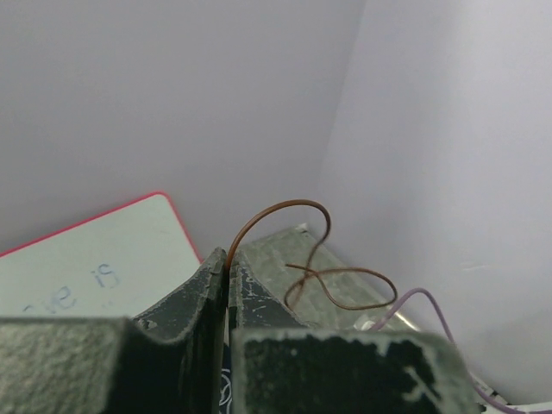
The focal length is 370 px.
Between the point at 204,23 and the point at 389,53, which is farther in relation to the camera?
the point at 389,53

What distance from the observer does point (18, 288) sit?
58.6cm

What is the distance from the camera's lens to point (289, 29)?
0.76 m

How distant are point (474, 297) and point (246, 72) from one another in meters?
0.68

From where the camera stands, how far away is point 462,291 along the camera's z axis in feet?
2.78

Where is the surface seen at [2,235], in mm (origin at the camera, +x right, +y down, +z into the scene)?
(-480, 49, 610)

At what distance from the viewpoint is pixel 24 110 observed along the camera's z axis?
0.54 metres

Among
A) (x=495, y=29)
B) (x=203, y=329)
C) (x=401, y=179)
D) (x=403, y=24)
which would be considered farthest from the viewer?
(x=401, y=179)

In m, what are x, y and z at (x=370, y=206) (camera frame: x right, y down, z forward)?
(0.241, -0.001, 0.981)

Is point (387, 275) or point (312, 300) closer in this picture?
point (312, 300)

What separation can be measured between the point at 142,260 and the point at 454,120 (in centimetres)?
68.1

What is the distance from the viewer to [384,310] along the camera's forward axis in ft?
3.09

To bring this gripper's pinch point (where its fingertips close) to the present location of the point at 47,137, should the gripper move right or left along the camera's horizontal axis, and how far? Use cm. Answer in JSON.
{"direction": "left", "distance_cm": 35.5}

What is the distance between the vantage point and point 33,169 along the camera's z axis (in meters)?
0.59

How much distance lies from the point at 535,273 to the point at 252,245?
63.9 centimetres

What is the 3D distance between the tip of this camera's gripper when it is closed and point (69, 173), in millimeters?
602

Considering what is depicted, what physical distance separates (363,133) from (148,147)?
0.52 m

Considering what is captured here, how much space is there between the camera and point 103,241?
687 mm

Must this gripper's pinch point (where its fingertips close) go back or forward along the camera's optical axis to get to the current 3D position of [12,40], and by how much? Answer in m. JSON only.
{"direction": "forward", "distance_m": 0.335}

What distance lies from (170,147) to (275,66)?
0.922 ft

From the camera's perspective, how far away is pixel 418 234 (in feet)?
2.93

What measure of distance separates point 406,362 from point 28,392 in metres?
0.03

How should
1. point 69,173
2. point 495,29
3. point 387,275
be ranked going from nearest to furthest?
point 69,173 → point 495,29 → point 387,275

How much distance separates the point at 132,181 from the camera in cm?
72.0

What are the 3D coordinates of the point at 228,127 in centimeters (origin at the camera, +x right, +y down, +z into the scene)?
(-10.3, -17.2, 80.1)

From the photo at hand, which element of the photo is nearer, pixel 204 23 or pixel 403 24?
pixel 204 23

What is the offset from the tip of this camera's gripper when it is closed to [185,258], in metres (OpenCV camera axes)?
(-0.175, 0.090, 0.628)
